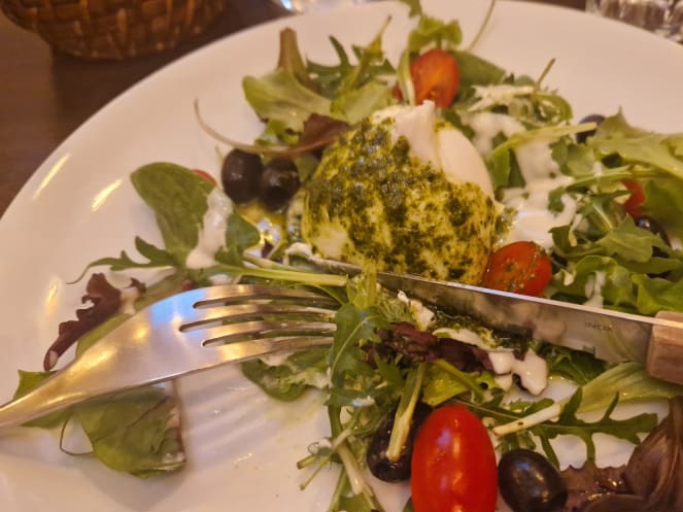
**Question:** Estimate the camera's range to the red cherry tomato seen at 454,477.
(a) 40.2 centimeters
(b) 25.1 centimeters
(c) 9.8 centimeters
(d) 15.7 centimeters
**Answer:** b

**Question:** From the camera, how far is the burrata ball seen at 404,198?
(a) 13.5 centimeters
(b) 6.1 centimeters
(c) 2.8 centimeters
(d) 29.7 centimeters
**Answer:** d

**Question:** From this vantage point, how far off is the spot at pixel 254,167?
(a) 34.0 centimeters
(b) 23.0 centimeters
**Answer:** a

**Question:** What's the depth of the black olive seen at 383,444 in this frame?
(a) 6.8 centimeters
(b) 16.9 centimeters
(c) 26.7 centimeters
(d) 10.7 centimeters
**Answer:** c

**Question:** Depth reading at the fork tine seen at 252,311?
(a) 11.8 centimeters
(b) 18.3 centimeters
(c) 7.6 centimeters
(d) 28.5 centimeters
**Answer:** d

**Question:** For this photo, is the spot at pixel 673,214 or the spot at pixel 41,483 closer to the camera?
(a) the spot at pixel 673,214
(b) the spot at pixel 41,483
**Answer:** b

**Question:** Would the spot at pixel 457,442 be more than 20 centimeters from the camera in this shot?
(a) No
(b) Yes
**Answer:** b

